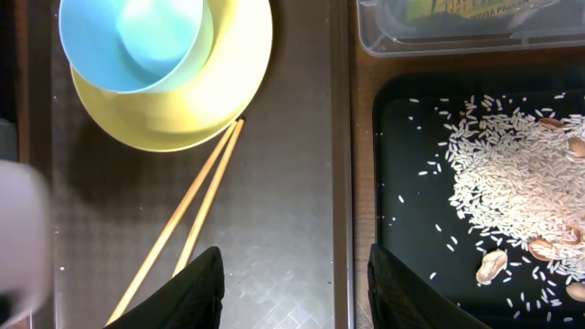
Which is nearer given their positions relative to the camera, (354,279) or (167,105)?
(354,279)

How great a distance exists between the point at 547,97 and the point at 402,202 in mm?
126

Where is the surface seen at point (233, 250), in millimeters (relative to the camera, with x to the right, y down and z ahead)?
(-48, 76, 256)

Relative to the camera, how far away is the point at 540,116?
0.212 meters

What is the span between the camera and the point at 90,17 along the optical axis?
0.802 ft

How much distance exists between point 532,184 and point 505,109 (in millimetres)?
57

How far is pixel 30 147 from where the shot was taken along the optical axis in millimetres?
293

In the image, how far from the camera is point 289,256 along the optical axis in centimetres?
24.7

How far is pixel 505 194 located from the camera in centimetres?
21.5

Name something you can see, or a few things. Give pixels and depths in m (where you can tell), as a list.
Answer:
- black tray (412,228): 0.229 m
- wrapper (466,7)

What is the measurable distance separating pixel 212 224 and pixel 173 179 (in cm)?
5.4

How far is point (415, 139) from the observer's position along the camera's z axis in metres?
0.228

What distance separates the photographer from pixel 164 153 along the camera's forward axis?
268 mm

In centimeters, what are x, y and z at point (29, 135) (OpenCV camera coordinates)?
(-25.9, -2.7, 29.3)

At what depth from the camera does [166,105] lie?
265 millimetres

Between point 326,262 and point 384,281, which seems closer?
point 384,281

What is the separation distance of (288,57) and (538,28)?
0.590ft

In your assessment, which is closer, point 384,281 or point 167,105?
point 384,281
